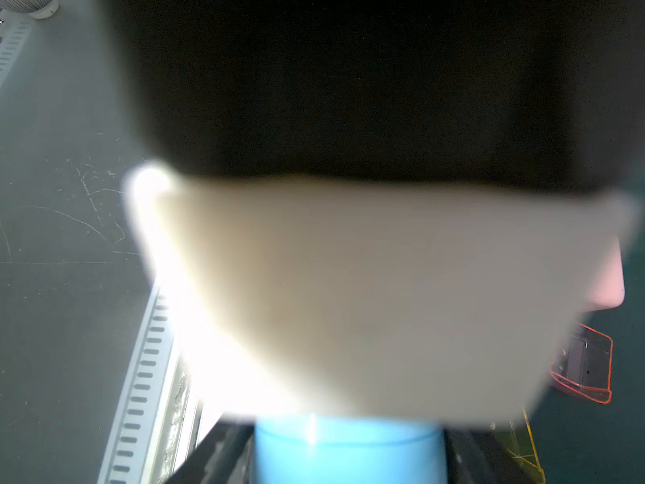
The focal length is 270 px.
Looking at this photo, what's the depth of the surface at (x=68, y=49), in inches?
It's about 18.7in away.

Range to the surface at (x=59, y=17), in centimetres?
The surface at (x=59, y=17) sits about 50.1cm away.

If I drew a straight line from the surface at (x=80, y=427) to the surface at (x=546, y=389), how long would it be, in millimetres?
About 482mm apart.

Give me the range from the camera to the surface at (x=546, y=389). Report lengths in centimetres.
I'd say 26.9cm.

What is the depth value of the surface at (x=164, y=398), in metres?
It's about 0.301m away.

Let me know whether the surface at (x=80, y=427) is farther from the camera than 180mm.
yes

